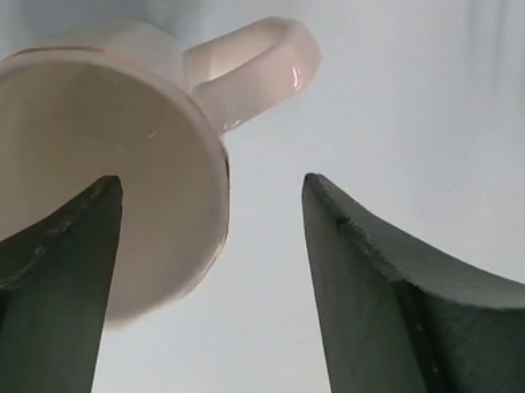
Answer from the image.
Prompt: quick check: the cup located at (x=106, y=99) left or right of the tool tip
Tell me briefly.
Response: Looks like left.

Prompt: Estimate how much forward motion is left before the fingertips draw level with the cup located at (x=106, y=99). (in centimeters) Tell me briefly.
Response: 7.5 cm ahead.

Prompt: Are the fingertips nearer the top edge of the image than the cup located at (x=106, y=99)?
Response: No.

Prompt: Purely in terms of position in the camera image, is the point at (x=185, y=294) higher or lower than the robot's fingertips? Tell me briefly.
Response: In the camera image, the point at (x=185, y=294) appears lower than the robot's fingertips.

